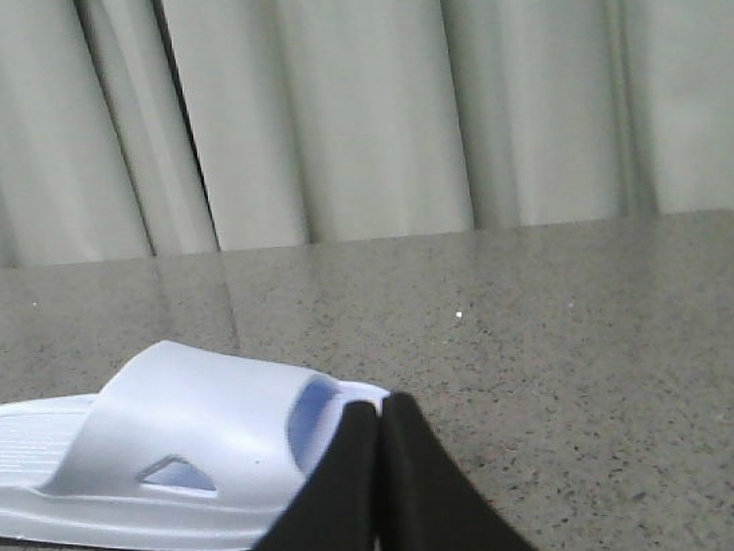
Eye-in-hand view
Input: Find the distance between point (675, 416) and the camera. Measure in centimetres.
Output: Close to 29.8 centimetres.
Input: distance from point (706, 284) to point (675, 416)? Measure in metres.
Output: ~0.167 metres
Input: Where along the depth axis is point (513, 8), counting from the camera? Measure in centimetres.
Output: It's roughly 56.5 centimetres from the lens.
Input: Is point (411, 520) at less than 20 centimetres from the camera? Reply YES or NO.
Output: YES
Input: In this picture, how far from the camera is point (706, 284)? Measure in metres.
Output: Around 0.430 metres.
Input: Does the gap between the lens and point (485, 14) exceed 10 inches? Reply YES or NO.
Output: YES
